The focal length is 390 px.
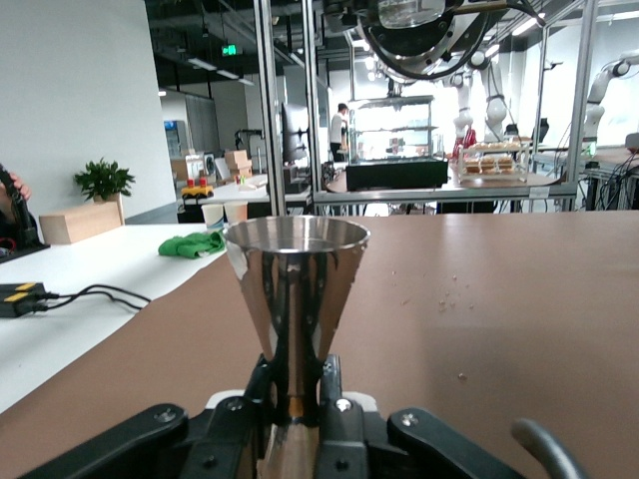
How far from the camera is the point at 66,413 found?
1.291ft

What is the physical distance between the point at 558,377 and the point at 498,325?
118 mm

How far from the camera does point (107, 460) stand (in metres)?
0.092

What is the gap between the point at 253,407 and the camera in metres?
0.120

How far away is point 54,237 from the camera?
1179 mm

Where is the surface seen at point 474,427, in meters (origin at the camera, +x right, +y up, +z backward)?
(0.136, -0.164, -0.343)

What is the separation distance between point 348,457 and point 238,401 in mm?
45

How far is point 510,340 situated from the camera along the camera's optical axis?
1.570 feet

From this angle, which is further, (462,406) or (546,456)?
(462,406)

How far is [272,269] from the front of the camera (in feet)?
0.359

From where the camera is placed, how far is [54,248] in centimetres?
113.0

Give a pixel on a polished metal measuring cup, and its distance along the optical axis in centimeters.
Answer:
[296,289], 11.1 centimeters

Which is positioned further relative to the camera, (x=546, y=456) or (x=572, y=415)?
(x=572, y=415)

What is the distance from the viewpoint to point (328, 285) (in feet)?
0.371

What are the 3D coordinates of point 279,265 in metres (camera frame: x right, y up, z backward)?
(-0.012, -0.006, -0.108)

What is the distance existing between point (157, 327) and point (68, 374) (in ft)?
0.428

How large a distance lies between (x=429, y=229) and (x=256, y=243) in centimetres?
97.1

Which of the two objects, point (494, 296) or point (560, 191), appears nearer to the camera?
point (494, 296)
